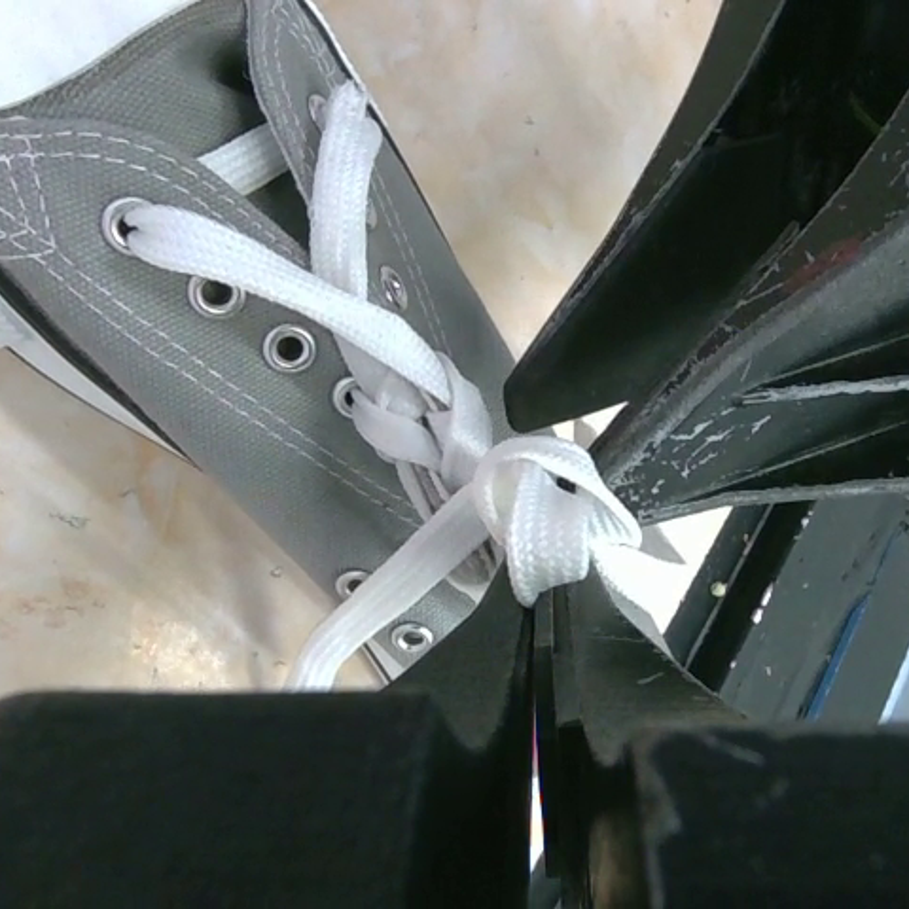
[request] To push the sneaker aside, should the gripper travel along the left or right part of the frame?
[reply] left
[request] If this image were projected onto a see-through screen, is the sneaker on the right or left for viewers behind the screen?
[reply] right
